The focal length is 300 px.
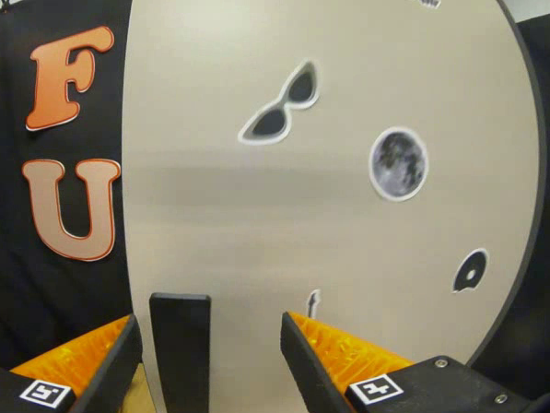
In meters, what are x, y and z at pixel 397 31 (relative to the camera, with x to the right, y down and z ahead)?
(0.084, -0.121, 0.148)

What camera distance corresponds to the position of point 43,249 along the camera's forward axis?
603 mm

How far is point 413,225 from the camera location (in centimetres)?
16.9

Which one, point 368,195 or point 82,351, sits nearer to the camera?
point 82,351

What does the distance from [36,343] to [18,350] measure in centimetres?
11.5

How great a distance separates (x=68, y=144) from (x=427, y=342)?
774 mm

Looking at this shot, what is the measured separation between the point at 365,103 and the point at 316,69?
0.110ft

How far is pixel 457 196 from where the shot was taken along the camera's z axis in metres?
0.17

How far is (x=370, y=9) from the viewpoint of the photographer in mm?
143

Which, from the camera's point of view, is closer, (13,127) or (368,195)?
(368,195)

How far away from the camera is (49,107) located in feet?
1.83

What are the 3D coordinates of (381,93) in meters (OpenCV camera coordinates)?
(0.063, -0.070, 0.152)

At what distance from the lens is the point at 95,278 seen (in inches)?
24.58

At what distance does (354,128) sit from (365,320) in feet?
0.43

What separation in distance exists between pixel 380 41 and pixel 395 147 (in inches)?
2.91

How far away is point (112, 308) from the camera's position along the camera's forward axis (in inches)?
25.14

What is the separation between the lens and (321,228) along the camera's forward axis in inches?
6.13

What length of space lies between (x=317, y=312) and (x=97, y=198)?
0.61 m

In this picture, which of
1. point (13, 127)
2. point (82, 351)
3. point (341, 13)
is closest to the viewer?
point (82, 351)

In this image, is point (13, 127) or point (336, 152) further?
point (13, 127)

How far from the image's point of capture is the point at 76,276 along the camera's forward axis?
24.42 inches

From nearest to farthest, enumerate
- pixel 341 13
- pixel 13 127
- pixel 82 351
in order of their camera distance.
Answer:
pixel 82 351, pixel 341 13, pixel 13 127

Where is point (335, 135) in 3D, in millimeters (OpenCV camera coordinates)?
(32, -41, 150)
